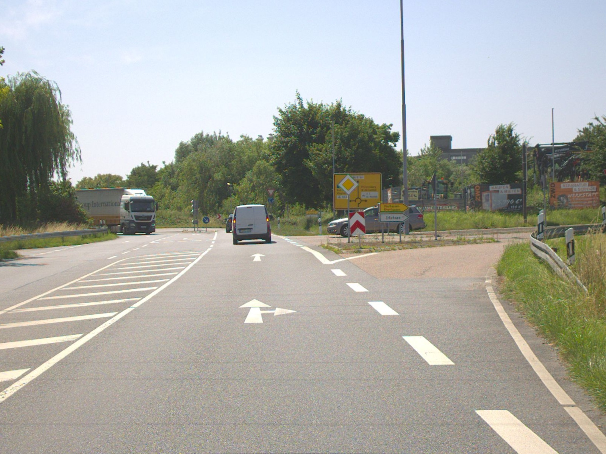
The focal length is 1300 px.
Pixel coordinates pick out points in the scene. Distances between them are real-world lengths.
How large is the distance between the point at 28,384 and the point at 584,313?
20.8 feet

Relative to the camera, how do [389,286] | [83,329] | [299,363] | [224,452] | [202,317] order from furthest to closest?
[389,286], [202,317], [83,329], [299,363], [224,452]

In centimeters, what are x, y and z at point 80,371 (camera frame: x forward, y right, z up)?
(1244, -213, -137)

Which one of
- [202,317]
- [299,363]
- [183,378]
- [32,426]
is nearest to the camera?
[32,426]

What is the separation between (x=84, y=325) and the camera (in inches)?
694

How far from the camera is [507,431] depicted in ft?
29.6

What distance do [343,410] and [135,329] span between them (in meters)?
7.18

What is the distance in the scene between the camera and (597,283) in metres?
18.0

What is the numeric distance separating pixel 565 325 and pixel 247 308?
682cm

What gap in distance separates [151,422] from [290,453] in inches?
63.6

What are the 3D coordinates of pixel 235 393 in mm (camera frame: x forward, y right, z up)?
(11014, -572, -1403)

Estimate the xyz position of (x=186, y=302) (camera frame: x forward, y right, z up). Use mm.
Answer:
(21561, -1933, -1253)

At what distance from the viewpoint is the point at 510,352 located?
1385 cm

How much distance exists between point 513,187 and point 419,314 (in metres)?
60.2

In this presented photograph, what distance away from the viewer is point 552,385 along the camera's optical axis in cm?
1133

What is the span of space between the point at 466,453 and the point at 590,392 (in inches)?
124

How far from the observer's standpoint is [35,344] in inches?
587

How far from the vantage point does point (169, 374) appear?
1223 cm

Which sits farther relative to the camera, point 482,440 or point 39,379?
point 39,379

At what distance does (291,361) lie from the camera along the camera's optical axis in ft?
43.5

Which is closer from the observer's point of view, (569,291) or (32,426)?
(32,426)

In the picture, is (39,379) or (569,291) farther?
(569,291)

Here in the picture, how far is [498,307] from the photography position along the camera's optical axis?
19.4 meters
